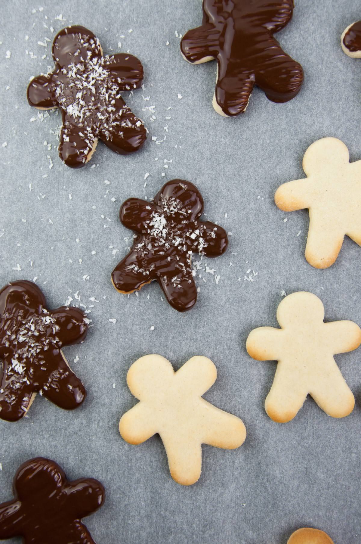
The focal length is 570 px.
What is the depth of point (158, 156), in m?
0.350
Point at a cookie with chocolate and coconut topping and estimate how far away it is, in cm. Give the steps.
Position in the image: (89, 97)
Opposite edges: (67, 27), (112, 150)
Size in pixels = sqrt((112 - 67)^2 + (150 - 27)^2) = 131 px
True size ≈ 7.7 cm
Depth = focal length * true size / size in pixels = 570 * 7.7 / 131 = 33.5 cm
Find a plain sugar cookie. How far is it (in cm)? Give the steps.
Position in the image: (177, 413)
Opposite edges: (137, 360), (200, 470)
Size in pixels = sqrt((200 - 137)^2 + (470 - 360)^2) = 127 px
True size ≈ 7.4 cm
Depth = focal length * true size / size in pixels = 570 * 7.4 / 127 = 33.2 cm
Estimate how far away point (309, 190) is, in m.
0.340
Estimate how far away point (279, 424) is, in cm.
34.3
